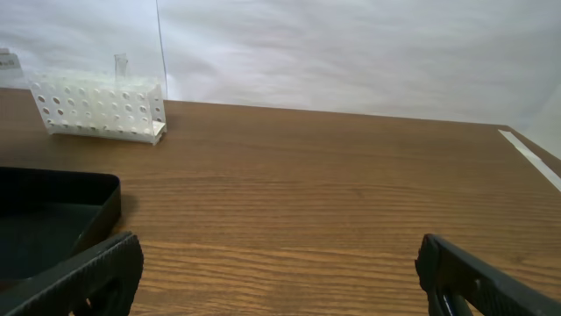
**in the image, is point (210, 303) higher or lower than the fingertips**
lower

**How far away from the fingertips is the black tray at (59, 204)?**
13.8 inches

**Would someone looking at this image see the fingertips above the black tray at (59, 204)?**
no

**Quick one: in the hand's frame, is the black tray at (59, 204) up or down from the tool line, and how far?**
down: 5.1 inches

